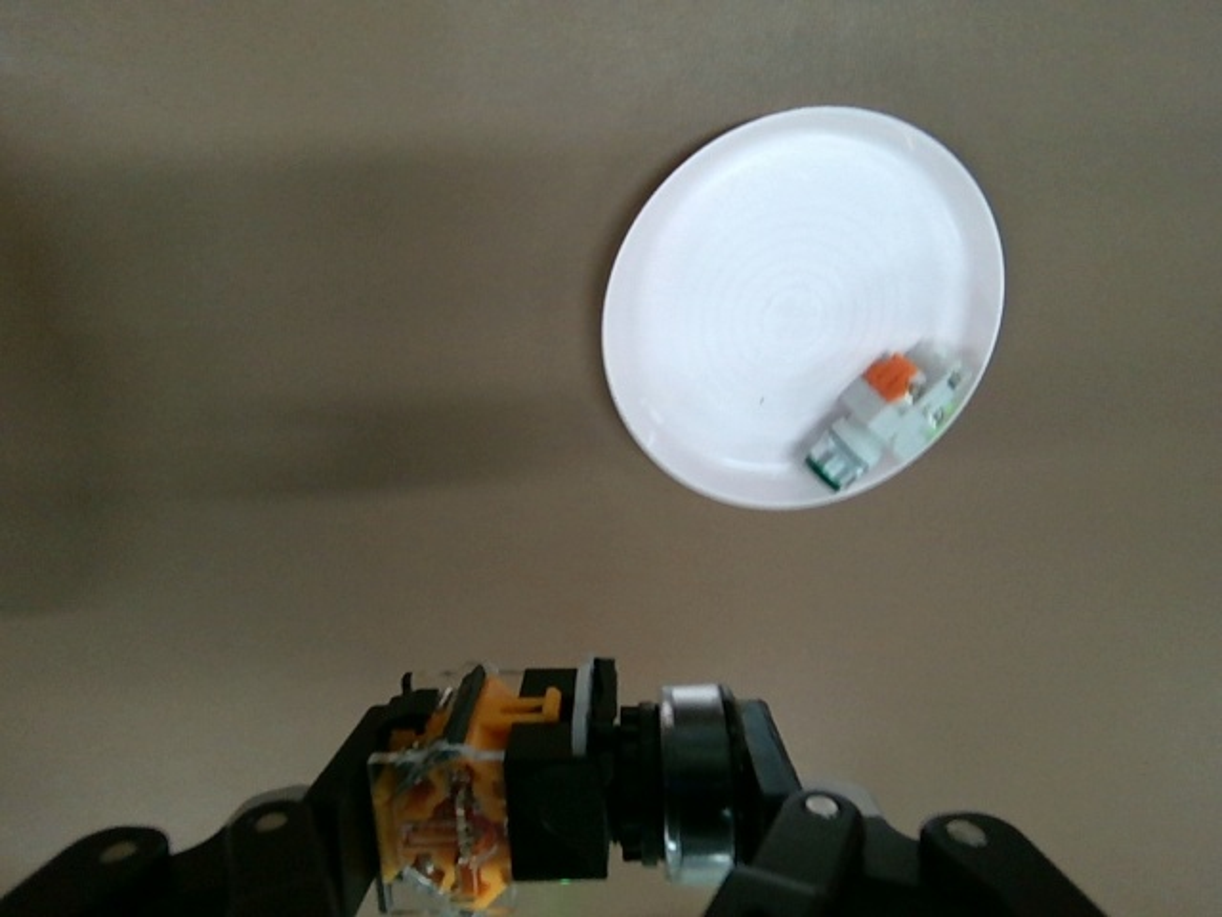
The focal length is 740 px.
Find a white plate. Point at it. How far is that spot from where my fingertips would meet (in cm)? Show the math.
Where the fingertips would meet: at (566, 730), depth ~ 16.4 cm
White plate: at (825, 239), depth ~ 33.5 cm
Ahead = object depth - fingertip depth = 33.5 - 16.4 = 17.1 cm
Right of the fingertips ~ 10.6 cm
Down from the fingertips ~ -16.0 cm
Total distance = sqrt(ahead**2 + right**2 + down**2) = sqrt(17.1**2 + 10.6**2 + (-16.0)**2) = 25.7 cm
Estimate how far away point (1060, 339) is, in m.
0.366
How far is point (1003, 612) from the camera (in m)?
0.439
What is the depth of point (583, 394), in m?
0.362
